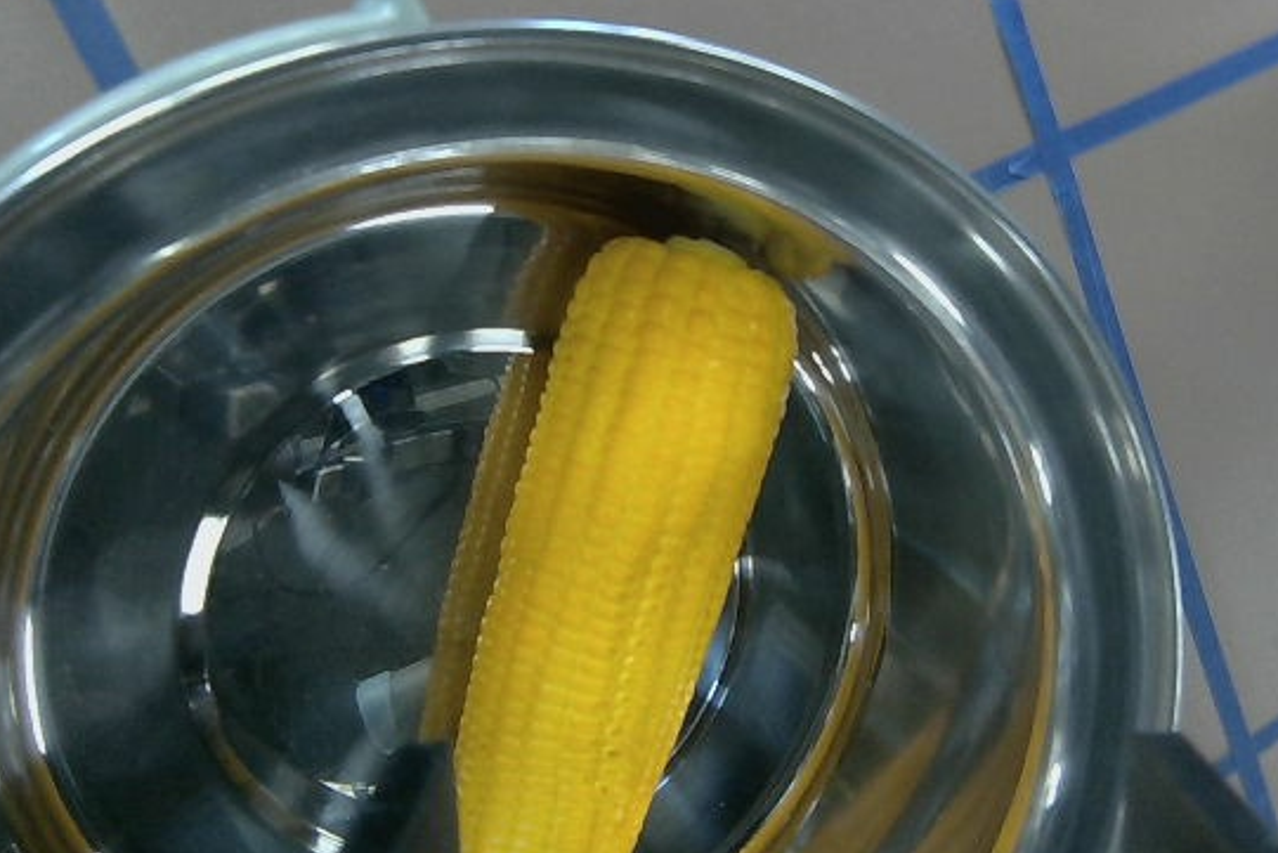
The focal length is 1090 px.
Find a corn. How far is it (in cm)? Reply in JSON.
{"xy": [660, 412], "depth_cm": 21.3}
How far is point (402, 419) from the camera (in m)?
0.27
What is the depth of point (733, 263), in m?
0.22
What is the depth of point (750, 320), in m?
0.22
